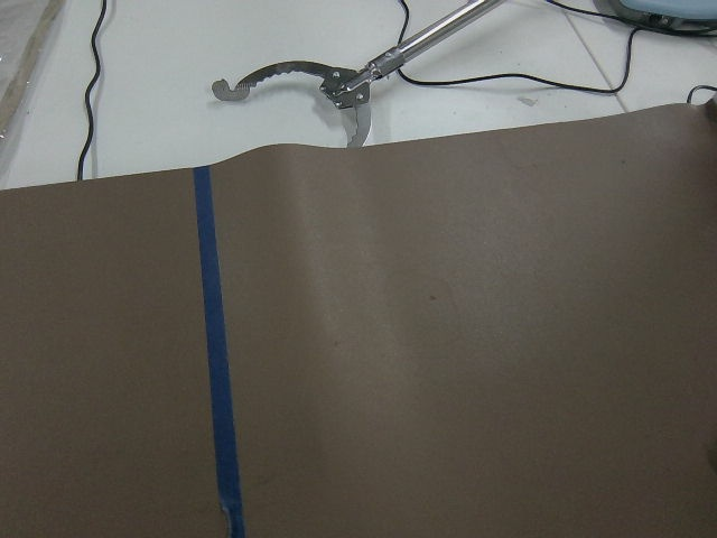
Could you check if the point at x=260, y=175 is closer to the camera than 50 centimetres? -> yep
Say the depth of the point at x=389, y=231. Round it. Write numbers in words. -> thirty-two centimetres
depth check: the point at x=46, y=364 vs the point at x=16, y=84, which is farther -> the point at x=16, y=84
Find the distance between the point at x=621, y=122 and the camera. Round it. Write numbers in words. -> thirty-seven centimetres
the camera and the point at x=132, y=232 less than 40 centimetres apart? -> yep
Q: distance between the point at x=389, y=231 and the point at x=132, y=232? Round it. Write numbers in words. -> fifteen centimetres
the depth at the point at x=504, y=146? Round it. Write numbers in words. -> thirty-six centimetres
